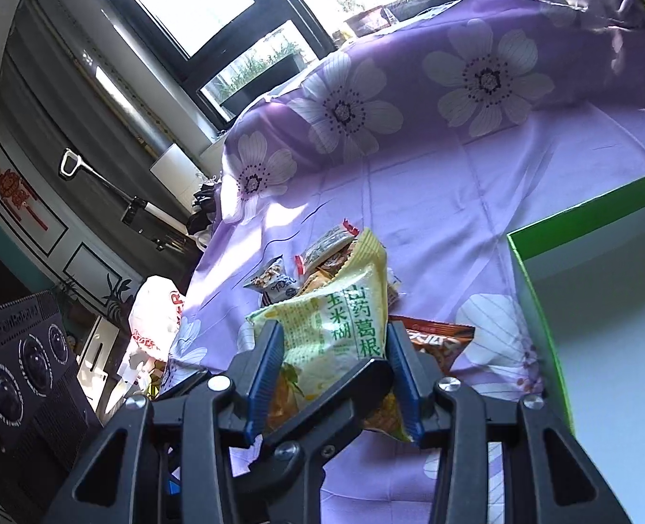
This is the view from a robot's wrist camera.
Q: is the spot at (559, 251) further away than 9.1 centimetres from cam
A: Yes
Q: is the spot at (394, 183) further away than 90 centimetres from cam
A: No
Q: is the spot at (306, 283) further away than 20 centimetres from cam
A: Yes
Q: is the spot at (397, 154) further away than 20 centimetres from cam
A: Yes
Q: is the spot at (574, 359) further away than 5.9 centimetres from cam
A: Yes
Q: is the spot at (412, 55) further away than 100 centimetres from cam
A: No
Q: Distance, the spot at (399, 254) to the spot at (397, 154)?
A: 23.8 centimetres
